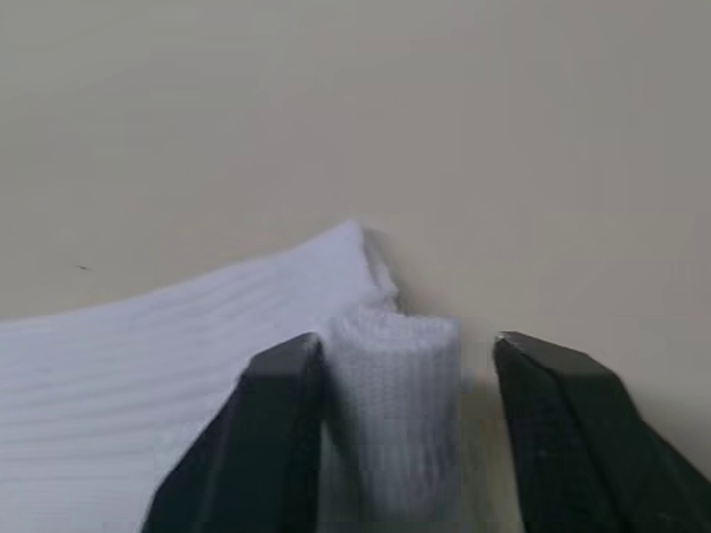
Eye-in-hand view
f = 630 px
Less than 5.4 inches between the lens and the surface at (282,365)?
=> yes
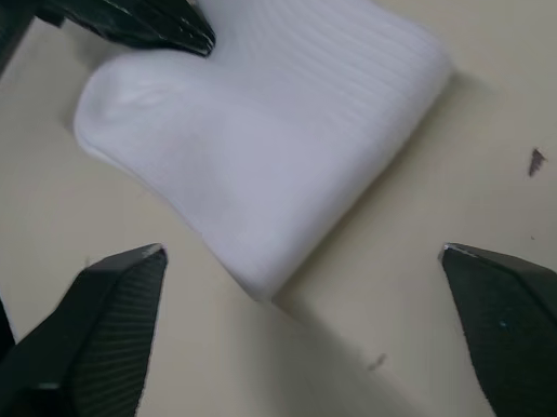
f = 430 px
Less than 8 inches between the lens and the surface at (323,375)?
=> yes
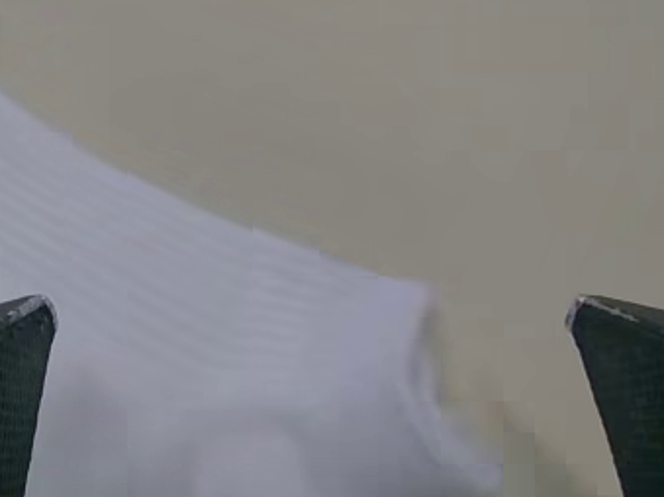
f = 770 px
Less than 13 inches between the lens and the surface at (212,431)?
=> yes
